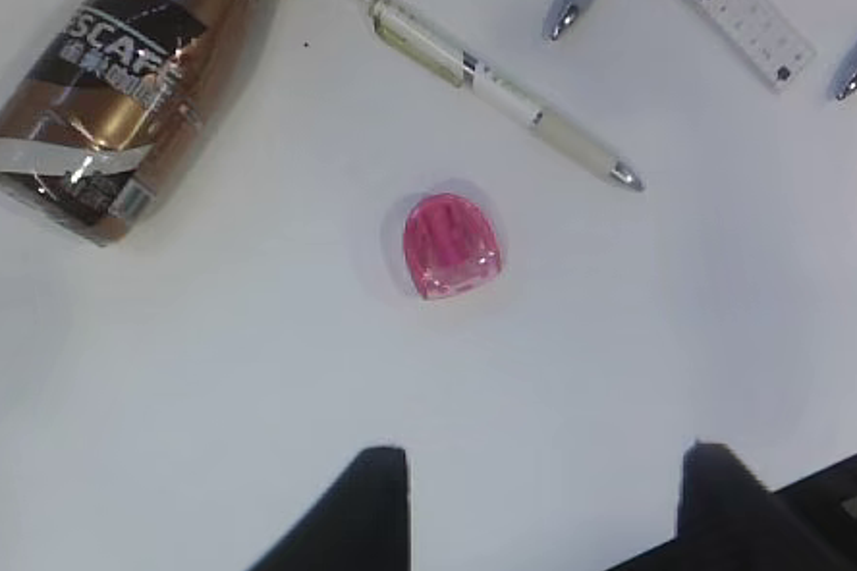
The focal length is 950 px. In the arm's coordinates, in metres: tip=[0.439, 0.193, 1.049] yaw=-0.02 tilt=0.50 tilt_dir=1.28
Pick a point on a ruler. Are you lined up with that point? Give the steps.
Ruler: at (790, 49)
Going straight down, the gripper lands at: (441, 410)
Offset right in the image ≈ 0.154 m
Offset up in the image ≈ 0.161 m
Image right, in the arm's axes = (cos(yaw), sin(yaw)) = (cos(-0.02), sin(-0.02)) = (1.000, -0.020)
Image up, in the arm's axes = (-sin(yaw), cos(yaw)) = (0.020, 1.000)
Move = offset right · image right + offset up · image up = 0.154 · (1.000, -0.020) + 0.161 · (0.020, 1.000) = (0.157, 0.158) m
Target = tip + move = (0.439, 0.193) + (0.157, 0.158) = (0.596, 0.351) m
Length of the move = √(0.157² + 0.158²) = 0.223 m
Lined up (within 0.02 m)? 0.223 ≥ 0.02, so no
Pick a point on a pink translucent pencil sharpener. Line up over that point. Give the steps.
Pink translucent pencil sharpener: at (452, 247)
Going straight down, the gripper lands at: (441, 410)
Offset right in the image ≈ 0.003 m
Offset up in the image ≈ 0.066 m
Image right, in the arm's axes = (cos(yaw), sin(yaw)) = (cos(-0.02), sin(-0.02)) = (1.000, -0.020)
Image up, in the arm's axes = (-sin(yaw), cos(yaw)) = (0.020, 1.000)
Move = offset right · image right + offset up · image up = 0.003 · (1.000, -0.020) + 0.066 · (0.020, 1.000) = (0.004, 0.066) m
Target = tip + move = (0.439, 0.193) + (0.004, 0.066) = (0.443, 0.259) m
Length of the move = √(0.004² + 0.066²) = 0.066 m
Already lined up (within 0.02 m)? 0.066 ≥ 0.02, so no
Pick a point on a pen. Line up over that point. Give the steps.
Pen: at (400, 26)
Going straight down, the gripper lands at: (441, 410)
Offset right in the image ≈ -0.020 m
Offset up in the image ≈ 0.160 m
Image right, in the arm's axes = (cos(yaw), sin(yaw)) = (cos(-0.02), sin(-0.02)) = (1.000, -0.020)
Image up, in the arm's axes = (-sin(yaw), cos(yaw)) = (0.020, 1.000)
Move = offset right · image right + offset up · image up = -0.020 · (1.000, -0.020) + 0.160 · (0.020, 1.000) = (-0.017, 0.160) m
Target = tip + move = (0.439, 0.193) + (-0.017, 0.160) = (0.422, 0.353) m
Length of the move = √((-0.017)² + 0.160²) = 0.161 m
Already lined up (within 0.02 m)? 0.161 ≥ 0.02, so no
